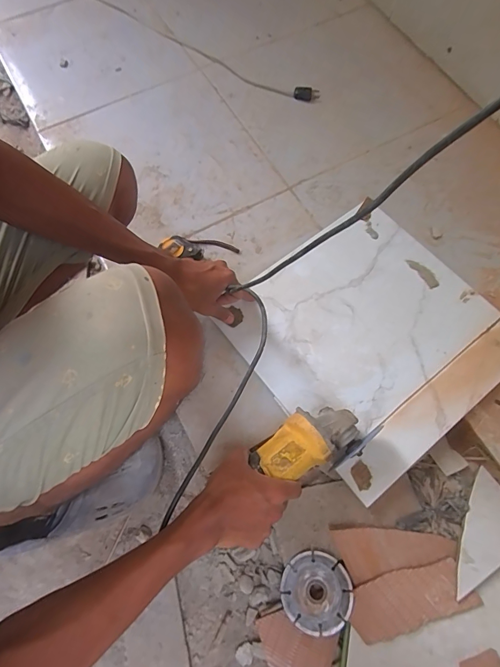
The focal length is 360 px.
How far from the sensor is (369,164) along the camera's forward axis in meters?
0.79

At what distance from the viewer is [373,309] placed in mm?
643

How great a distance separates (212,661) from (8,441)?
467 mm

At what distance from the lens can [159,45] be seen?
958mm

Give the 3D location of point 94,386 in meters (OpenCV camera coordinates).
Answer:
(-0.107, 0.037, 0.252)

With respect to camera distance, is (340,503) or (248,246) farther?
(248,246)

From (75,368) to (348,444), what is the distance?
395mm

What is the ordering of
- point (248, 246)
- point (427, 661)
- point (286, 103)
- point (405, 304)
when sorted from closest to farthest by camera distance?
point (427, 661) → point (405, 304) → point (248, 246) → point (286, 103)

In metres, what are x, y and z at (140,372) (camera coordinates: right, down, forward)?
(-0.078, 0.028, 0.260)

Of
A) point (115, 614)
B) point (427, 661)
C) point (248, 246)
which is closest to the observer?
point (115, 614)

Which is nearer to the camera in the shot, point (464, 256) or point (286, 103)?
point (464, 256)

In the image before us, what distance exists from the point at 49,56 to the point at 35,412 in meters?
1.09

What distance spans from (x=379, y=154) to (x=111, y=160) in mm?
580

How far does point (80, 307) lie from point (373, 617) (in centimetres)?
55.9

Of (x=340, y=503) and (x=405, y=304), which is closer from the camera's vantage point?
(x=340, y=503)

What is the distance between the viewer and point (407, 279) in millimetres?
667

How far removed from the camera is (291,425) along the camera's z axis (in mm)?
508

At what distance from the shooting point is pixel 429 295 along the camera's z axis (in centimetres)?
65.2

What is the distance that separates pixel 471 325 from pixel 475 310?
0.104 ft

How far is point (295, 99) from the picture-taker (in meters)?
0.87

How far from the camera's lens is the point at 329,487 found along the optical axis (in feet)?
1.91

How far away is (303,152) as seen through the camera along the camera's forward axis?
0.80 meters

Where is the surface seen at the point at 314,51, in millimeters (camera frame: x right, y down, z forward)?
(166, -723, 937)
